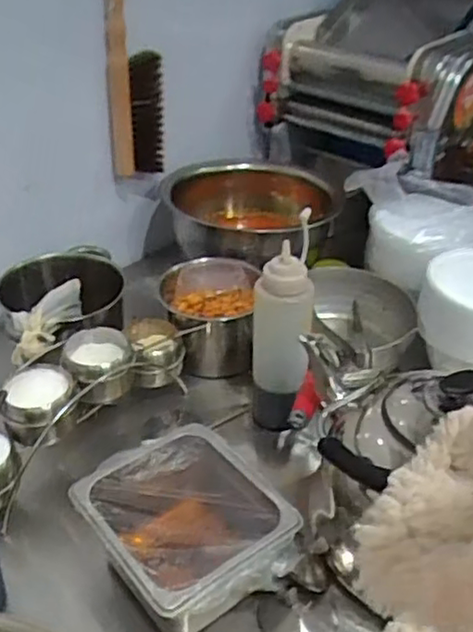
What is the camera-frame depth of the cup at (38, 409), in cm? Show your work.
Edges: (32, 365), (31, 445)
Actual size across the view ~ 9.0 cm
Apparent size = sqrt((32 - 31)**2 + (445 - 365)**2) = 80 px
Focal length ~ 660 px
Distance = focal length * actual size / apparent size = 660 * 9.0 / 80 = 74.2 cm
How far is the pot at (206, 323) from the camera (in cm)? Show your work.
Edges: (210, 257), (210, 379)
Actual size across the view ~ 17.3 cm
Apparent size = 379 - 257 = 122 px
Distance = focal length * actual size / apparent size = 660 * 17.3 / 122 = 93.6 cm
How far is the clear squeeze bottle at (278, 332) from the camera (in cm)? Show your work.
Edges: (284, 239), (281, 431)
Actual size across the view ~ 22.8 cm
Apparent size = sqrt((284 - 281)**2 + (431 - 239)**2) = 192 px
Distance = focal length * actual size / apparent size = 660 * 22.8 / 192 = 78.4 cm
